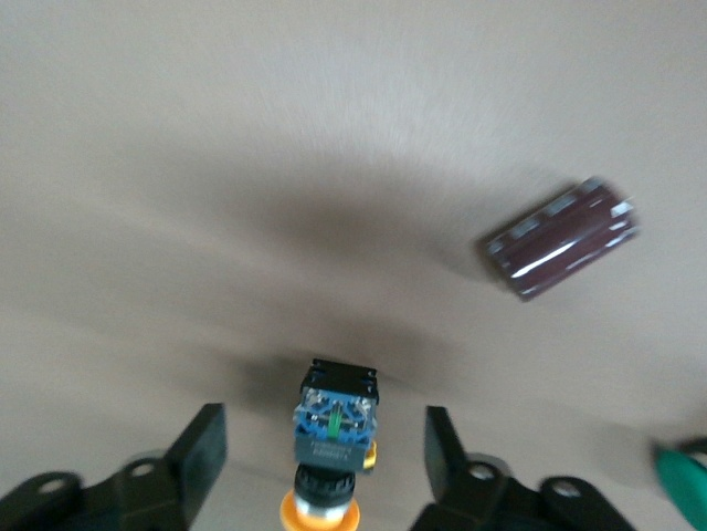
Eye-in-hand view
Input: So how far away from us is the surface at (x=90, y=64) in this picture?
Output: Maybe 182 mm.
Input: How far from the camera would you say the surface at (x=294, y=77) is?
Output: The surface at (x=294, y=77) sits about 180 mm away.
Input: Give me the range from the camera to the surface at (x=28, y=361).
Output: Roughly 219 mm from the viewpoint.
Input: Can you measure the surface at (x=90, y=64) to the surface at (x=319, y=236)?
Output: About 123 mm apart.
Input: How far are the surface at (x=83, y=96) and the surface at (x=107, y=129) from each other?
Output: Looks like 17 mm.
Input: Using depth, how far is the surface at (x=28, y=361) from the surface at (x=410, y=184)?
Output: Somewhere around 213 mm.
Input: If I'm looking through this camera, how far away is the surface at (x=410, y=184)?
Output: Depth: 188 mm.
